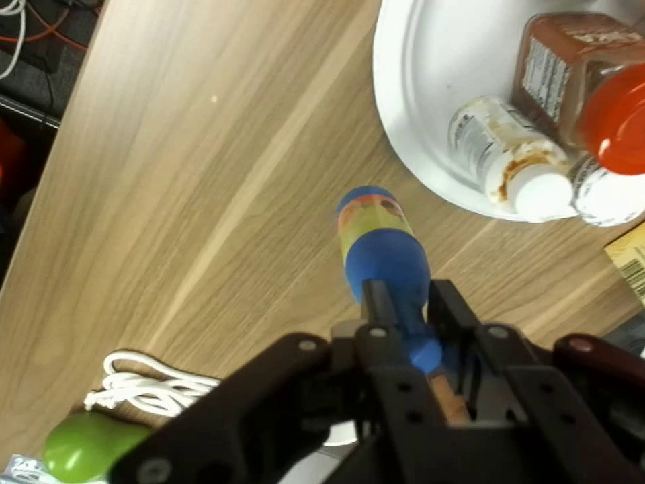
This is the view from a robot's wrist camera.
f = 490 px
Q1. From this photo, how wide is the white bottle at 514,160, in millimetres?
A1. 39 millimetres.

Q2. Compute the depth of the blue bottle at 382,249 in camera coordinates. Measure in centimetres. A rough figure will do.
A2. 18 centimetres.

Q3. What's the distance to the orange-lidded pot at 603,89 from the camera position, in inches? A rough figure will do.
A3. 8 inches.

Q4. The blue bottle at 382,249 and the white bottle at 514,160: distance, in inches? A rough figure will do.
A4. 4 inches.

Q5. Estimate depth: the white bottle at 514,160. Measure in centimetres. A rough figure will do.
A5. 24 centimetres.

